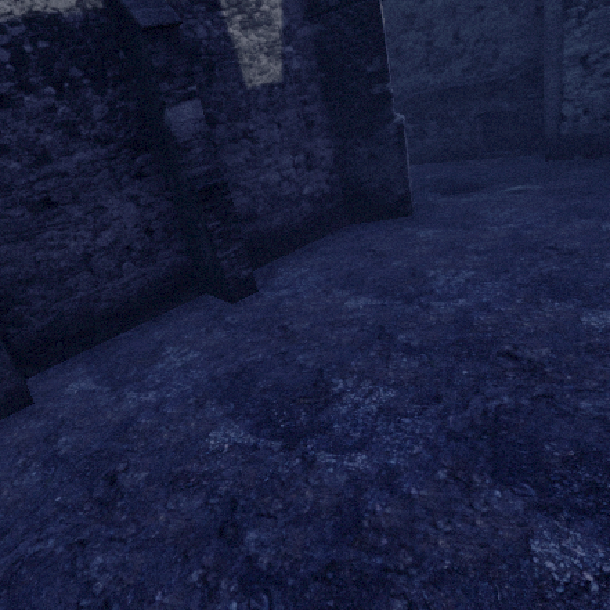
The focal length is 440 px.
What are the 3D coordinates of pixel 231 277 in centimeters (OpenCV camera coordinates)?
(-143, -53, 844)

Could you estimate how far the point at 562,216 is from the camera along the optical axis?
8816mm

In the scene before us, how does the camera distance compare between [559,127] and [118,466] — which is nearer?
[118,466]

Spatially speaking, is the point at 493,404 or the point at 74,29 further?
the point at 74,29

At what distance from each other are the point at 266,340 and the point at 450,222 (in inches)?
218

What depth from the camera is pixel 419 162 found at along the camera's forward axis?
1692 centimetres

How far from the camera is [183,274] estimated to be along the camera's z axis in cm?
907

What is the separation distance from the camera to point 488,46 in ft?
43.9

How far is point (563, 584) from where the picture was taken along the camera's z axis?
2969 millimetres

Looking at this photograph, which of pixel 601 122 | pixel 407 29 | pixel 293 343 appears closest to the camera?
pixel 293 343

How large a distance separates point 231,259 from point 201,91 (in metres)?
3.37

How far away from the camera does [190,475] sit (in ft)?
15.1

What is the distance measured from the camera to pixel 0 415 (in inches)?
255

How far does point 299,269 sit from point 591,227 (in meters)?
5.41

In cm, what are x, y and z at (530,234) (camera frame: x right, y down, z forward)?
(414, -131, 837)

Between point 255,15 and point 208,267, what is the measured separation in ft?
17.2

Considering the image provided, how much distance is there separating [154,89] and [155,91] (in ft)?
0.16

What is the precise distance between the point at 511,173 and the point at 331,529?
1186 centimetres

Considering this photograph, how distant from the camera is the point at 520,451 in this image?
3.99 m

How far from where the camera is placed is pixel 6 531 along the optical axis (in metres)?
4.42

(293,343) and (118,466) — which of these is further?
(293,343)

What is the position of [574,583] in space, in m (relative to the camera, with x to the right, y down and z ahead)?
(1.74, 1.81, 2.96)

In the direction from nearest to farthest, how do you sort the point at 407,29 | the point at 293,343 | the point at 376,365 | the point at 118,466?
the point at 118,466
the point at 376,365
the point at 293,343
the point at 407,29
